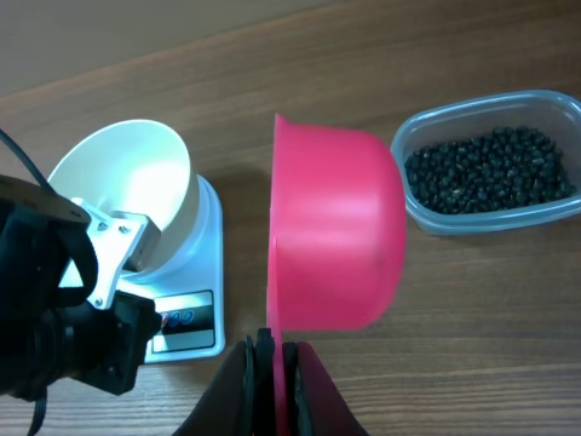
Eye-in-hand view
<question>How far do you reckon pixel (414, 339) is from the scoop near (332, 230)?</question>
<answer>Around 26.8 cm.</answer>
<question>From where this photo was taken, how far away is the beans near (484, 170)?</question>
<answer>Roughly 37.1 cm from the viewpoint.</answer>
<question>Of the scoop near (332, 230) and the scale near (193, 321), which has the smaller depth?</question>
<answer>Going with the scoop.</answer>
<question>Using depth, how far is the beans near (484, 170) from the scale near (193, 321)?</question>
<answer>My estimate is 31.2 cm.</answer>
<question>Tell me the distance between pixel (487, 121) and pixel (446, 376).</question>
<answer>It comes to 23.1 cm.</answer>
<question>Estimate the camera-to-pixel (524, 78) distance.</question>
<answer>About 44.4 cm.</answer>
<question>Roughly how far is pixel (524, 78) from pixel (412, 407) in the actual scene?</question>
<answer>I'd say 37.0 cm.</answer>
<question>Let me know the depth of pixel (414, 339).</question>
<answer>The depth is 35.2 cm.</answer>
